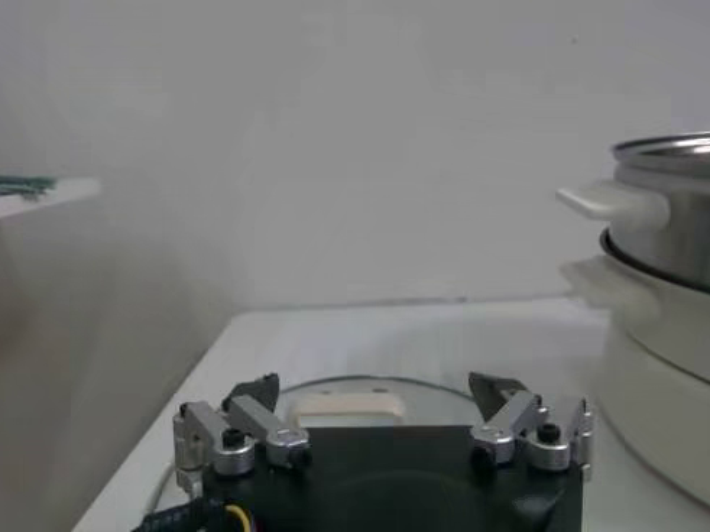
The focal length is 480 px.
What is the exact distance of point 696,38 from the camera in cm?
56.1

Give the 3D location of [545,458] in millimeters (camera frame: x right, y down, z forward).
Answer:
(59, 60, 147)

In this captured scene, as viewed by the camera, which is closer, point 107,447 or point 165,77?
point 165,77

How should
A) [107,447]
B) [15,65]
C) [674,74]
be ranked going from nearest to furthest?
[674,74] < [15,65] < [107,447]

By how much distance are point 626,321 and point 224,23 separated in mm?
554

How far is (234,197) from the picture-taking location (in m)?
0.659

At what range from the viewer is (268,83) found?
610 millimetres

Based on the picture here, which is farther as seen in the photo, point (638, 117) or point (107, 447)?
point (107, 447)

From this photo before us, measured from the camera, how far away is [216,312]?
0.714 metres

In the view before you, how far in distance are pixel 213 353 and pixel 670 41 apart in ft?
2.148

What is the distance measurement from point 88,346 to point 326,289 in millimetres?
396

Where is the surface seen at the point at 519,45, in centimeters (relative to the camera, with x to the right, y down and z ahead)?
(19.8, -26.4, 57.7)

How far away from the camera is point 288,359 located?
0.547 metres

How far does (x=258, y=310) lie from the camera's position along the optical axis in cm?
70.8

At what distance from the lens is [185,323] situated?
72.3cm

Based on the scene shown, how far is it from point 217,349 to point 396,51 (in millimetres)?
426

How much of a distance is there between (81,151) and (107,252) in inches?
5.74

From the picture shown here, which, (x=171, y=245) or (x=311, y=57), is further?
(x=171, y=245)

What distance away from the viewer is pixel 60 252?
0.700 meters

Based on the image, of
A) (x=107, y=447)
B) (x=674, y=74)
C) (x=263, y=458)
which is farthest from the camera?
(x=107, y=447)

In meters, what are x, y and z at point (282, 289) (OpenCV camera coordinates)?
(-0.106, 0.035, 0.696)

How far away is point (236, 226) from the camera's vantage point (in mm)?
671

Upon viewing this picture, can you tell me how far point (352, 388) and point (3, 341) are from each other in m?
0.630
